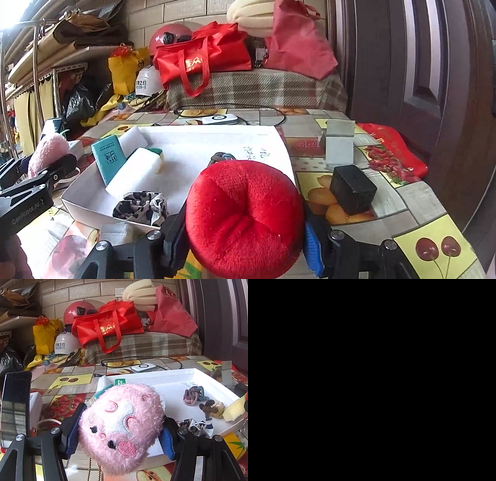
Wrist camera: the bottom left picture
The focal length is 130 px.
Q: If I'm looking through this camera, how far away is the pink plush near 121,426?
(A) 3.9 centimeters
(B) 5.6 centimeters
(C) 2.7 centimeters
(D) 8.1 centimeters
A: D
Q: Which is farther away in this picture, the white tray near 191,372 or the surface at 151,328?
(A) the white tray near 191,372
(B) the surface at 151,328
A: B
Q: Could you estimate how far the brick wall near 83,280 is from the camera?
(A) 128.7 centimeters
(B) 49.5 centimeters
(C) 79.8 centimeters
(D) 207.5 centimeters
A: C
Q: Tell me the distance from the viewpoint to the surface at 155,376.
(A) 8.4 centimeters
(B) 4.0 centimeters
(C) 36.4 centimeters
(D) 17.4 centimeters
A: C
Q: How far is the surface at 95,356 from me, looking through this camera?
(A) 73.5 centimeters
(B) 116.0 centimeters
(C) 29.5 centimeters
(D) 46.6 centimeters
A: A
